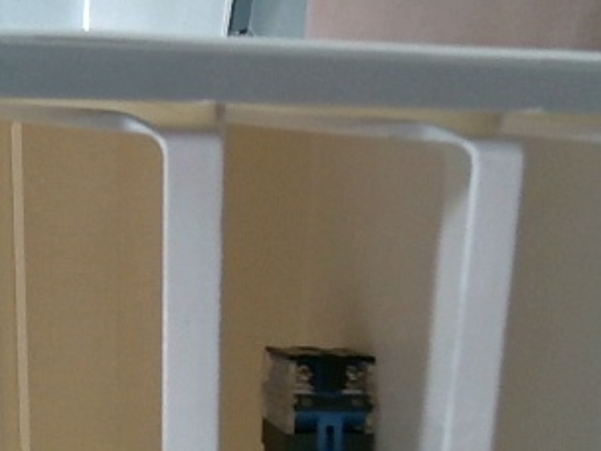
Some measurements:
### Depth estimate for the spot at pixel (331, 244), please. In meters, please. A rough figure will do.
0.27m from the camera.

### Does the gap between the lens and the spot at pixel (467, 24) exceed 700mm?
no

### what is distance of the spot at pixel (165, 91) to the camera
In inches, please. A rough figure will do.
Its depth is about 6in.

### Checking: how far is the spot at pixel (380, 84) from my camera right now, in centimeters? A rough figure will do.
Maybe 15cm.

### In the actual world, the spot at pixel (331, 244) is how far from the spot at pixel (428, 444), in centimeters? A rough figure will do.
The distance is about 9cm.

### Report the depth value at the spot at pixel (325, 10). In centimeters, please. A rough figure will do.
Roughly 59cm from the viewpoint.

